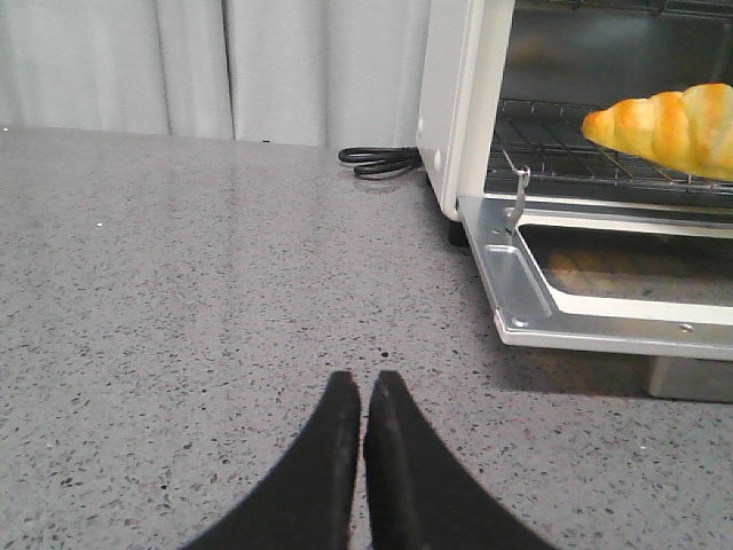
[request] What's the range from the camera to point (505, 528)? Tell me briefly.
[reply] I'd estimate 6 cm.
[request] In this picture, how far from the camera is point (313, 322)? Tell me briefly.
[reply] Estimated at 31 cm.
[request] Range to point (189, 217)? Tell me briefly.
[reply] Close to 43 cm.
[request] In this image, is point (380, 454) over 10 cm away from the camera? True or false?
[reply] False
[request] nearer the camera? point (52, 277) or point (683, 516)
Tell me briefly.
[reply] That would be point (683, 516).
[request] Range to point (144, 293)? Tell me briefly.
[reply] Roughly 32 cm from the viewpoint.
